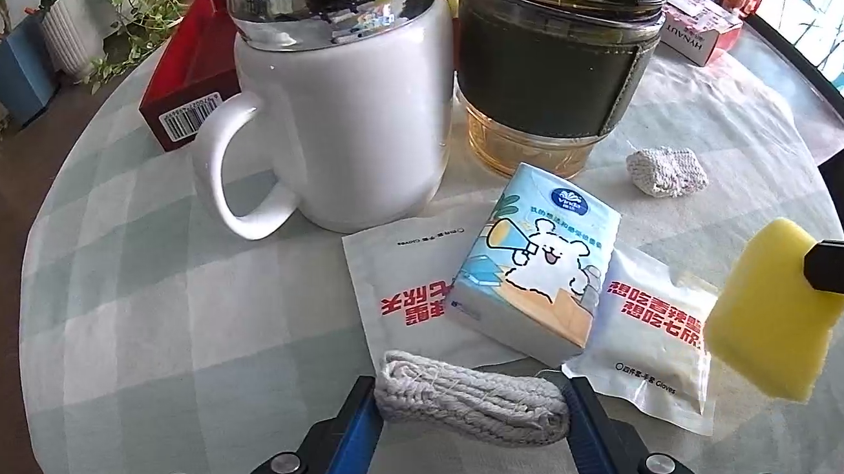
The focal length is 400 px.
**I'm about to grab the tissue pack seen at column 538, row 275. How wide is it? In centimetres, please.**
5.1

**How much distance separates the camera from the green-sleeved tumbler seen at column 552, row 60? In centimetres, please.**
12.7

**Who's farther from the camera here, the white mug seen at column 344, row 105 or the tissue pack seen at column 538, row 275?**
tissue pack

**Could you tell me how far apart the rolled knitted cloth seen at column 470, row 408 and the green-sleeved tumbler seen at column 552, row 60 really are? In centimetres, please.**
12.1

